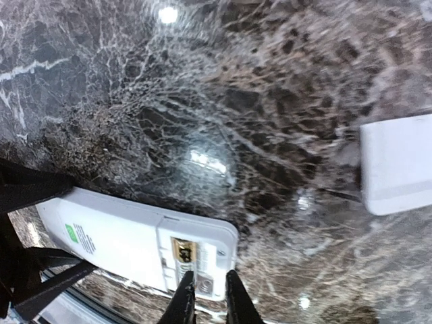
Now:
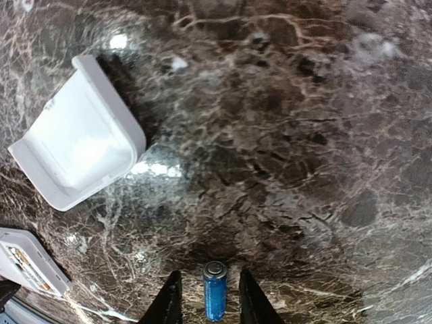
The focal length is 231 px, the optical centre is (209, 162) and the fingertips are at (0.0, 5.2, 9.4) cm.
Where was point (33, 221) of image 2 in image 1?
[255, 212]
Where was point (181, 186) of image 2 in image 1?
out of view
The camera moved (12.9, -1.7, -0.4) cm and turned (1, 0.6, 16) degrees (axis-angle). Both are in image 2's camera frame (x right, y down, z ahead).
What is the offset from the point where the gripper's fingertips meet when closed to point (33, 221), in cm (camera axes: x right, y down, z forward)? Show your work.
Match in image 1: (255, 212)
Lens distortion: too large to triangulate
Depth ≈ 10.6 cm
Right of the camera ≈ -10.4 cm
Down from the camera ≈ 3.4 cm
From the fingertips = (right, down, depth) − fingertips = (-10.4, 3.4, 10.6) − (0.0, 5.2, 9.4) = (-10.4, -1.8, 1.2) cm
Between the fingers? no
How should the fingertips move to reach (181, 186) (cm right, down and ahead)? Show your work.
Match in image 1: out of view, so can't triangulate
Depth ≈ 7.7 cm
Right of the camera = (x − centre x) × depth / focal length = (181 − 209) × 7.7 / 231 = -0.9 cm
Down from the camera = (y − centre y) × depth / focal length = (186 − 162) × 7.7 / 231 = 0.8 cm
From the fingertips = (right, down, depth) − fingertips = (-0.9, 0.8, 7.7) − (0.0, 5.2, 9.4) = (-0.9, -4.4, -1.7) cm
Between the fingers? no
